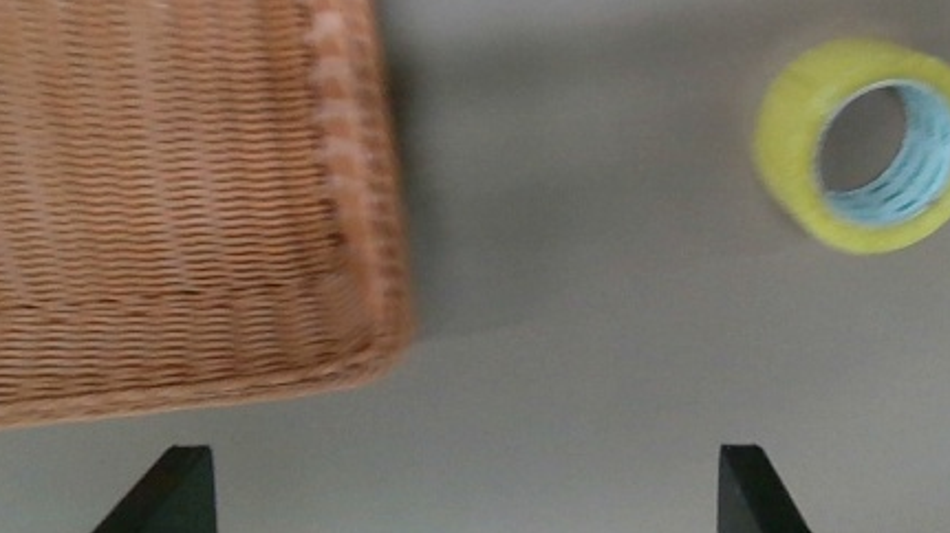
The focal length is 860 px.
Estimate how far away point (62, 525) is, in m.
0.498
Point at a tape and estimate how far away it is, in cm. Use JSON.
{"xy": [924, 186], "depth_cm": 46.6}
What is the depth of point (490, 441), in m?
0.514
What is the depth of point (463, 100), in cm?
45.3
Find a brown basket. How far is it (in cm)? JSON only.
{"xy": [106, 181], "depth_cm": 44.1}
